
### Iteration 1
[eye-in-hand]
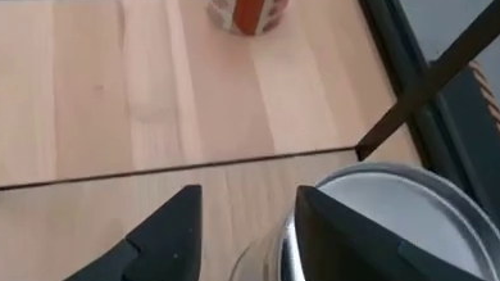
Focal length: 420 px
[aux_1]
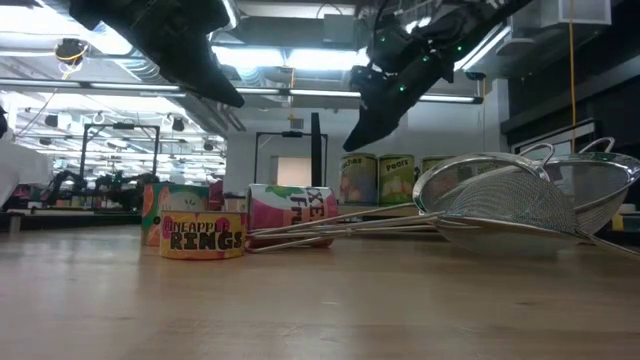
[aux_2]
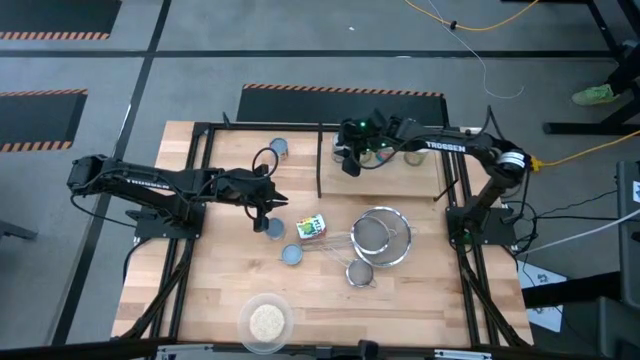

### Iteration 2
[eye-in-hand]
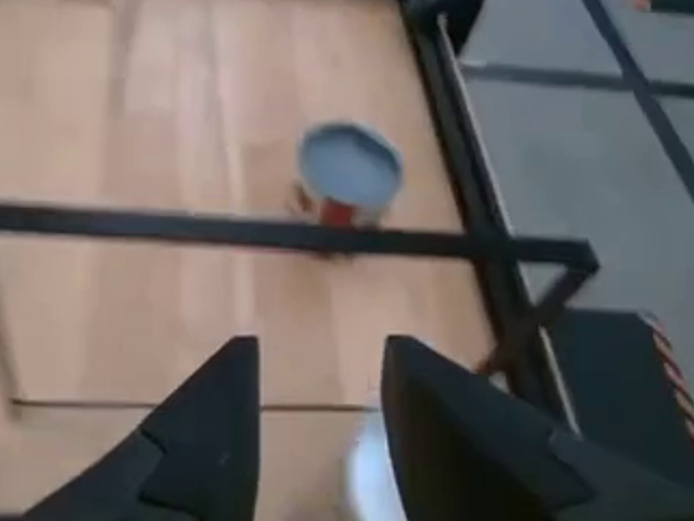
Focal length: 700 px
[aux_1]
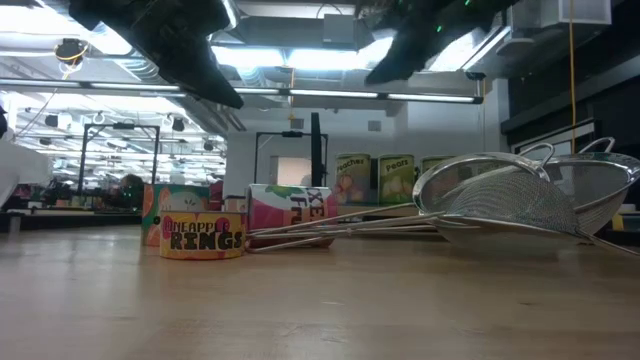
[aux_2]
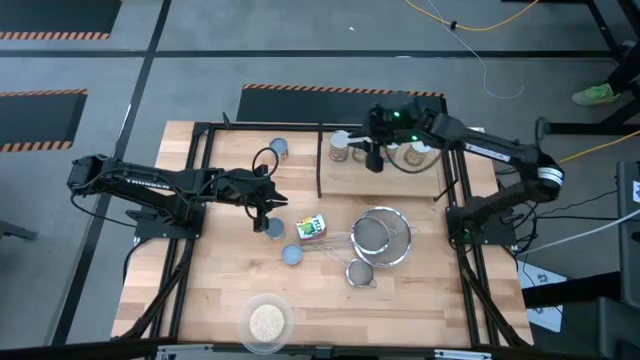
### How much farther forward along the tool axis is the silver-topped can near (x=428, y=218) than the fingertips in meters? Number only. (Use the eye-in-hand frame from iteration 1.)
0.011

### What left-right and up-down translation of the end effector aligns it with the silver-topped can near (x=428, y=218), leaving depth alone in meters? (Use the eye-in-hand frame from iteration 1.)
0.054 right / 0.009 down

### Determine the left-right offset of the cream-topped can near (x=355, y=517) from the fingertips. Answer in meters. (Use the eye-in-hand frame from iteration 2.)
0.017 right

